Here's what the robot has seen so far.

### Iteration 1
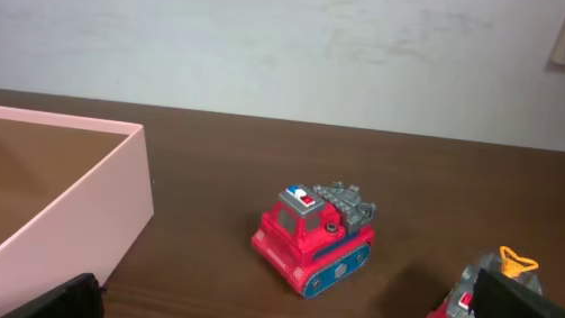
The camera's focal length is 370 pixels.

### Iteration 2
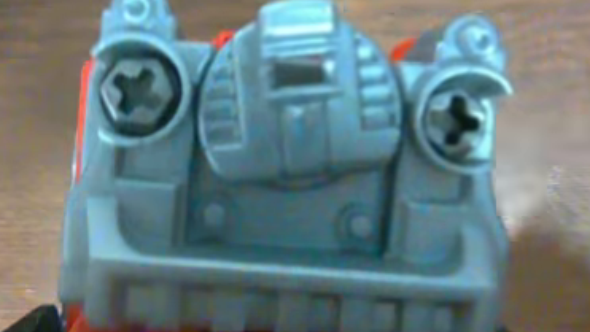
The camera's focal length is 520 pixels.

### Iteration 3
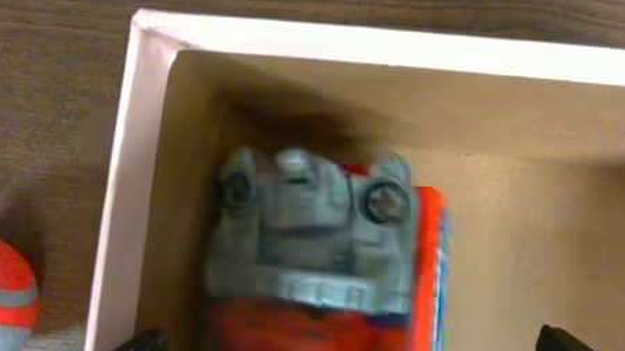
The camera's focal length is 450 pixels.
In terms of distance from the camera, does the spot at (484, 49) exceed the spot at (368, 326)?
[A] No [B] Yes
A
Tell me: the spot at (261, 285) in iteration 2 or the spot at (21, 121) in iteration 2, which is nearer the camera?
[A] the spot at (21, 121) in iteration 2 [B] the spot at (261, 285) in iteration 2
B
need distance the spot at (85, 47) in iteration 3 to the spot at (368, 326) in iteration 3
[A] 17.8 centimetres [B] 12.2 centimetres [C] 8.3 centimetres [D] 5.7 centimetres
A
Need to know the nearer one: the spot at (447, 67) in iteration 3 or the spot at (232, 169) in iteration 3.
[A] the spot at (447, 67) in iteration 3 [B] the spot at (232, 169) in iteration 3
A
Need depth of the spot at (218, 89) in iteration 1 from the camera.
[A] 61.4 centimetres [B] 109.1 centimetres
A
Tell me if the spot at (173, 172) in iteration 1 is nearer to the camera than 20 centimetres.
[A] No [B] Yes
A
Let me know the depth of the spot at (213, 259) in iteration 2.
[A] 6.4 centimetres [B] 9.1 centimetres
A
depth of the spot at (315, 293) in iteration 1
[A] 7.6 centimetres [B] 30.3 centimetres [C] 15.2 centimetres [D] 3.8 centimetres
B
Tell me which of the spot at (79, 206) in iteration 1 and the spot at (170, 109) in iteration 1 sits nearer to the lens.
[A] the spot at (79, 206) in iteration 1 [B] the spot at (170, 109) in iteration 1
A
